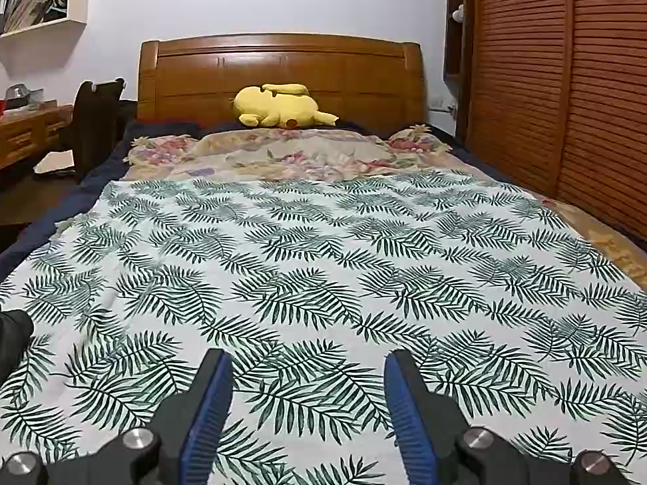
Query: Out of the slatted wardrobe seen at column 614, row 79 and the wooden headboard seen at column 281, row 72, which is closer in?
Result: The slatted wardrobe.
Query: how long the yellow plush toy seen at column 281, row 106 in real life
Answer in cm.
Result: 40.1 centimeters.
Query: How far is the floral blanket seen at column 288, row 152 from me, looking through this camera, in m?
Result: 1.584 meters.
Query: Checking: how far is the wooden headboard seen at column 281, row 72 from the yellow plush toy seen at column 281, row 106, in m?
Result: 0.266 meters.
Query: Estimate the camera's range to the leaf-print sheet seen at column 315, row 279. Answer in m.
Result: 0.679 meters.
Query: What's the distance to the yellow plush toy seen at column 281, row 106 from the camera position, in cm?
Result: 175.0 centimeters.
